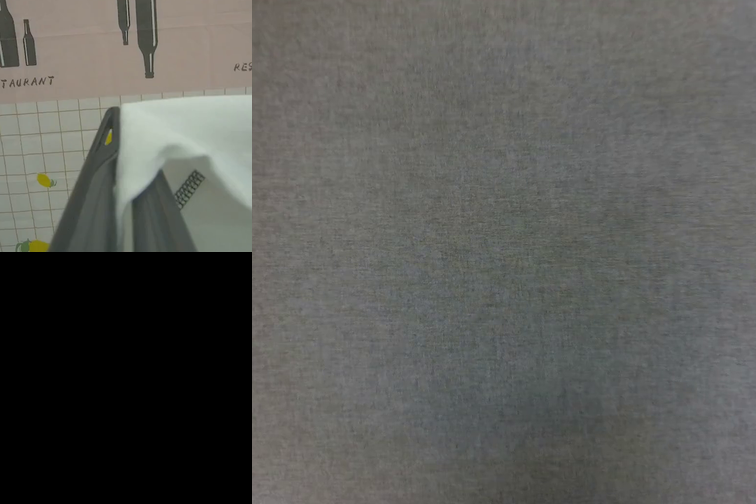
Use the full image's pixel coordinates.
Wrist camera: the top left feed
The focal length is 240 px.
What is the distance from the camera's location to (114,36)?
0.513 metres

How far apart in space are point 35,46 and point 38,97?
0.381 ft

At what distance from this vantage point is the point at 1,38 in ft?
1.627

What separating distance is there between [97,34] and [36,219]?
0.489m

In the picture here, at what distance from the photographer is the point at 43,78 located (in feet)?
1.734

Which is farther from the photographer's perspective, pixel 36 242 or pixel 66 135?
pixel 36 242

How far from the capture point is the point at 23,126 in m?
0.555

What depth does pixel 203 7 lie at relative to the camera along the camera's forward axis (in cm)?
50.8

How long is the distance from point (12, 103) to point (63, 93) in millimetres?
122

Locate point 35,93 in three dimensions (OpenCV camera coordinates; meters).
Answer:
(-0.212, -0.076, 0.536)

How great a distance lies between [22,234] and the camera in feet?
2.080

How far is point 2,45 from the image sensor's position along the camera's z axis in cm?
50.0

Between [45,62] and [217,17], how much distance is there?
0.401 meters

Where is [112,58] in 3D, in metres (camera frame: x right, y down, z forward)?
(-0.032, -0.155, 0.526)

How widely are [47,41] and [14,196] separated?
0.394 metres

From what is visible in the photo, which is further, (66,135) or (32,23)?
(66,135)

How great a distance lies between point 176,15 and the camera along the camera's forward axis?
0.509 m

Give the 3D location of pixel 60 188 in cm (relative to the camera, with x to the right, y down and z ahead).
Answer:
(-16.5, 15.3, 60.4)

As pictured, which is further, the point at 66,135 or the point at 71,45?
the point at 66,135

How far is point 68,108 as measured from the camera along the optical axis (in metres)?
0.551

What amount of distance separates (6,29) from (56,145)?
29.1 cm
